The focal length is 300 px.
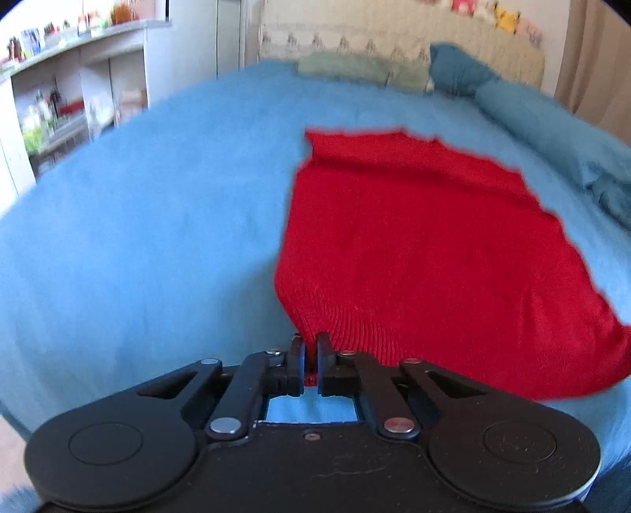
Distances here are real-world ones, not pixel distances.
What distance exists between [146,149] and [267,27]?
1505 mm

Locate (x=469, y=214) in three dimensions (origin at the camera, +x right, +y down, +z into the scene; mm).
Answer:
(203, -77, 333)

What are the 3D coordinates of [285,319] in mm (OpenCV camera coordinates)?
(-20, 33, 210)

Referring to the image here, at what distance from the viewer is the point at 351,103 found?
2.350 ft

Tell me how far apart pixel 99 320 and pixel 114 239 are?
0.10m

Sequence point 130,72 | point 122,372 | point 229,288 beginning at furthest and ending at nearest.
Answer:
point 130,72, point 229,288, point 122,372

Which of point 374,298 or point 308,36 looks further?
point 308,36

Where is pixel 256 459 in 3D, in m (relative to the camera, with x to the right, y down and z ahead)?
(-0.011, 0.038, 0.051)

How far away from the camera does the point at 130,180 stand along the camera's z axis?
0.33 meters

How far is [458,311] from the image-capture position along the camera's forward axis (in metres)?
0.22

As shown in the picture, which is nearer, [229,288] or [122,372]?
[122,372]

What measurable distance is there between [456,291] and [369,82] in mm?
1244

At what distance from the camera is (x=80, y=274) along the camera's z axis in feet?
0.69

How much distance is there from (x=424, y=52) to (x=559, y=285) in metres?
1.63

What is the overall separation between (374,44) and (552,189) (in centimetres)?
135.9

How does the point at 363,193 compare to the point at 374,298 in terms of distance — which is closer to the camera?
the point at 374,298

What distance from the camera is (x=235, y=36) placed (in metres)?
1.32

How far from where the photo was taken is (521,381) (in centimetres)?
18.1

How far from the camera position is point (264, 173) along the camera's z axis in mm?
362

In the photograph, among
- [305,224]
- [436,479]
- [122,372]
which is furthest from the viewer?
[305,224]

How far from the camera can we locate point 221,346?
19.0cm

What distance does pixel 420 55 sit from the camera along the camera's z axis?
122.9cm

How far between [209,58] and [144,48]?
0.57 m
